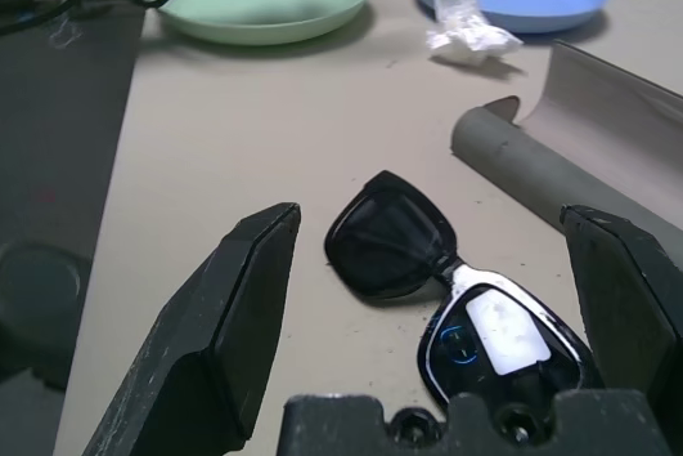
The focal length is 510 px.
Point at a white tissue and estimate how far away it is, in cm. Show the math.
Pixel: (466, 39)
Edges: (432, 52), (480, 13)
Apparent span = sqrt((480 - 432)^2 + (52 - 13)^2) = 62 px
Physical span ≈ 5.0 cm
Distance = focal length * physical span / apparent span = 510 * 5.0 / 62 = 41.1 cm
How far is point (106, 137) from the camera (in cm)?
149.5
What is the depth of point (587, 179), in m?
0.24
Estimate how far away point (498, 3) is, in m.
0.48
